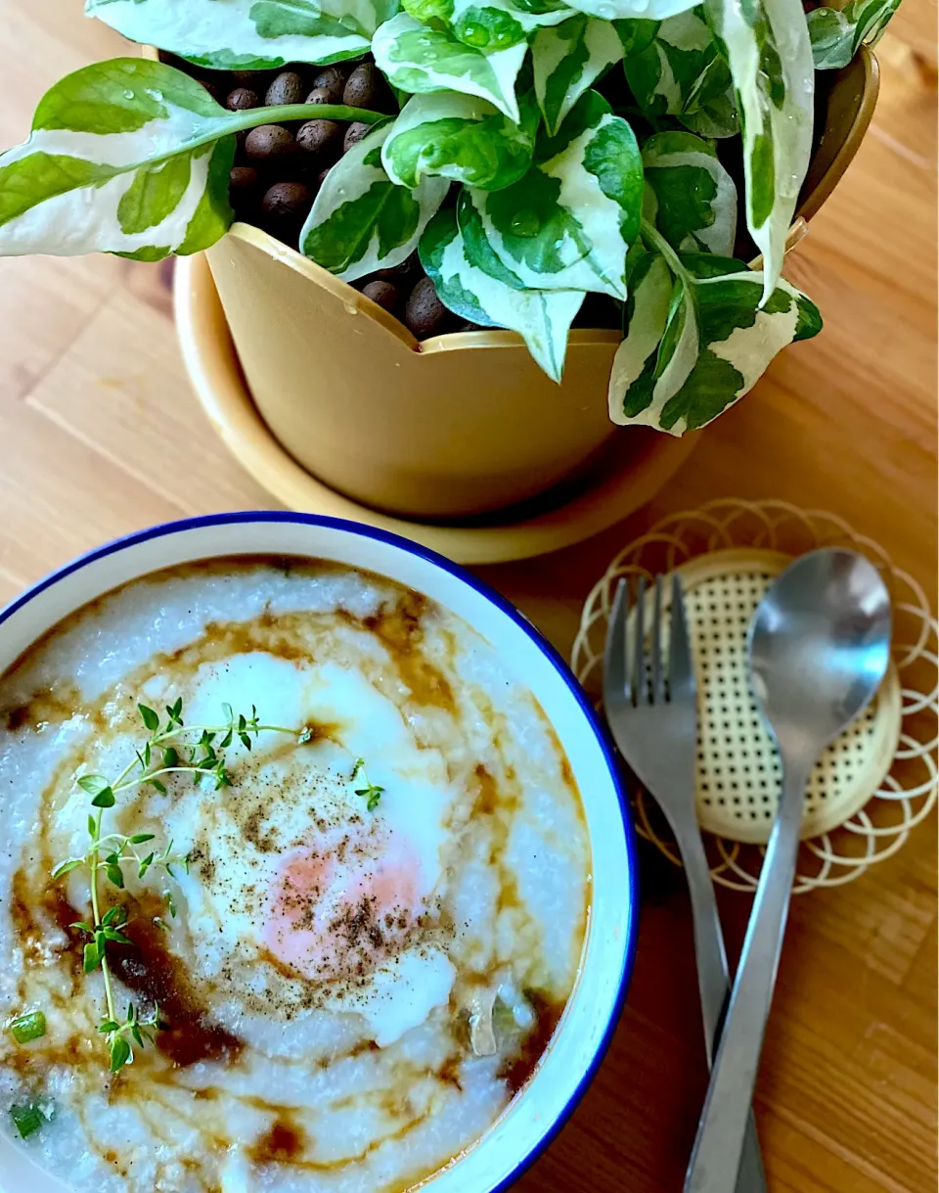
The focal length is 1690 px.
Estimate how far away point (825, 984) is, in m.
0.446
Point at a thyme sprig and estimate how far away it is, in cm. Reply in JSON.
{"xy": [124, 849], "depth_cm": 39.9}
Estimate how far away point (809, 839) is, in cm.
45.6
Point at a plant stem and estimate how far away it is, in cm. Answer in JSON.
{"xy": [98, 920], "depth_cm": 39.1}
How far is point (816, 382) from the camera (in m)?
0.481
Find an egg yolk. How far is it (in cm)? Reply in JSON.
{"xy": [343, 905], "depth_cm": 40.6}
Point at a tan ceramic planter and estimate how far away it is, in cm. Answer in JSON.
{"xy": [441, 385], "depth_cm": 34.9}
